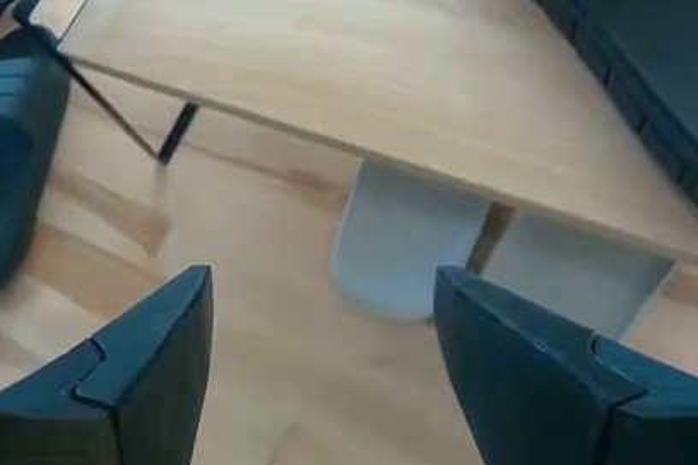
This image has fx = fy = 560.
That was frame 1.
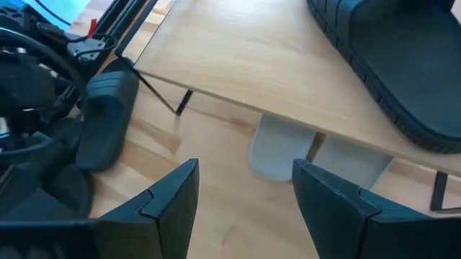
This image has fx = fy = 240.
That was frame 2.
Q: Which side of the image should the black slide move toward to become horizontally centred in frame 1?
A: right
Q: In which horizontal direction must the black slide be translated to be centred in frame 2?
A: right
